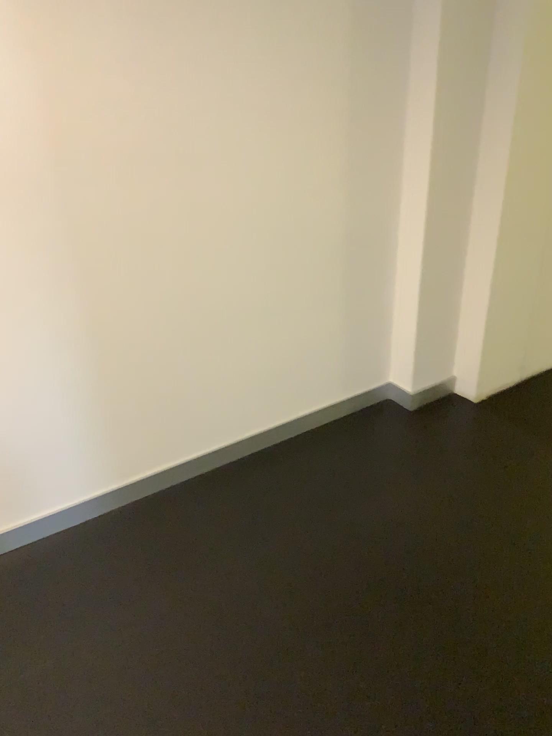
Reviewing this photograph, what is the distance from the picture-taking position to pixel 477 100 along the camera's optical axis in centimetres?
216

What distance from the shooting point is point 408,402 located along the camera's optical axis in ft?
8.54

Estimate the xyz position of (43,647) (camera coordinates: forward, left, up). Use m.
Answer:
(1.65, 0.63, -0.75)

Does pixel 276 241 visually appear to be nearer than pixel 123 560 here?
No

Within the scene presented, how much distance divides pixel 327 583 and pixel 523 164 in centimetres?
162

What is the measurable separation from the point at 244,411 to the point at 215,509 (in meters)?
0.38

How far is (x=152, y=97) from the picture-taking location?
5.49 feet

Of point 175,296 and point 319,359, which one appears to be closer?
point 175,296

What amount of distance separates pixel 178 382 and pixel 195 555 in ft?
1.85

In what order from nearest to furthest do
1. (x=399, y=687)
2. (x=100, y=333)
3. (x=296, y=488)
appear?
(x=399, y=687) → (x=100, y=333) → (x=296, y=488)

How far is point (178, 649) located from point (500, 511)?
112cm

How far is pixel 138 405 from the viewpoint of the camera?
2027 millimetres

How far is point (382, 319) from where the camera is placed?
2.50 metres

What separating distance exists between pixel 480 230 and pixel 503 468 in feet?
2.96

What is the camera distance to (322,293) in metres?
2.28

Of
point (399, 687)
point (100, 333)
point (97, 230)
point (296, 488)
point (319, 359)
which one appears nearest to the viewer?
point (399, 687)

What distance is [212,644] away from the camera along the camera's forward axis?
5.36 feet

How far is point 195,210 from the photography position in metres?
1.87

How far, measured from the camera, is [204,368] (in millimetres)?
2117

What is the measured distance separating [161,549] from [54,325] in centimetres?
77

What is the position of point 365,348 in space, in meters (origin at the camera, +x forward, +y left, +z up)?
(2.53, -0.36, 0.07)

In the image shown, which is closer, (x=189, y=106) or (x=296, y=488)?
(x=189, y=106)

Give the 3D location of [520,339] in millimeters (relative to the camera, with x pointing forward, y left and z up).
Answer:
(2643, -1044, 114)
